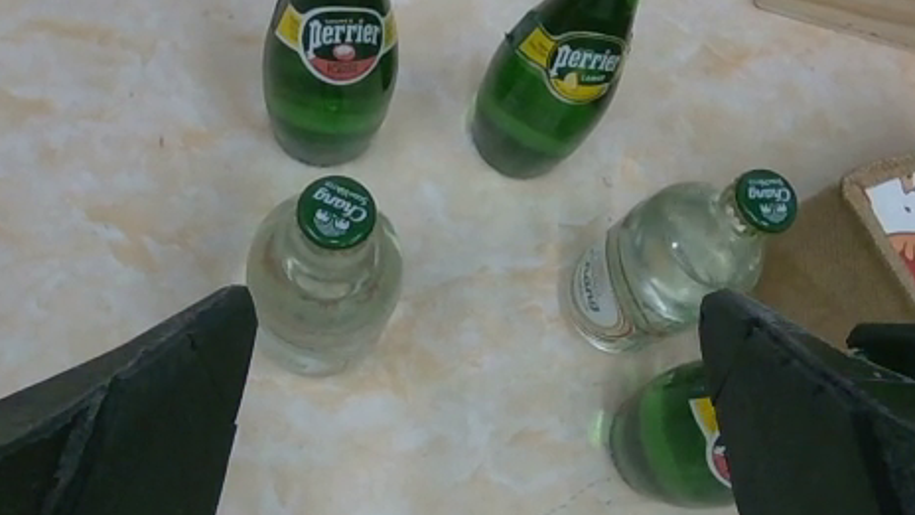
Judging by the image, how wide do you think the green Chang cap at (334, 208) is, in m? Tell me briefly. About 0.026 m, judging by the image.
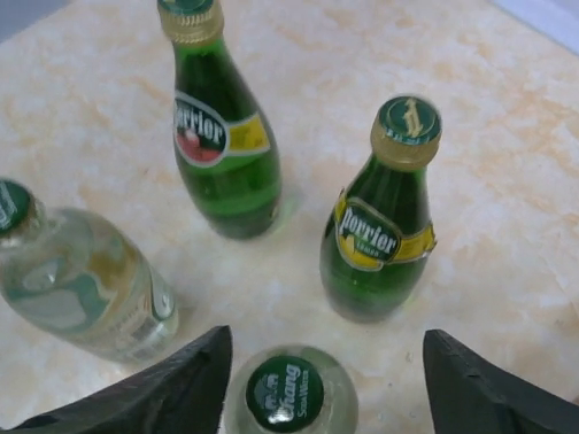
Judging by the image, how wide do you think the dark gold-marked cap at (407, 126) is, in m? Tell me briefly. About 0.027 m, judging by the image.
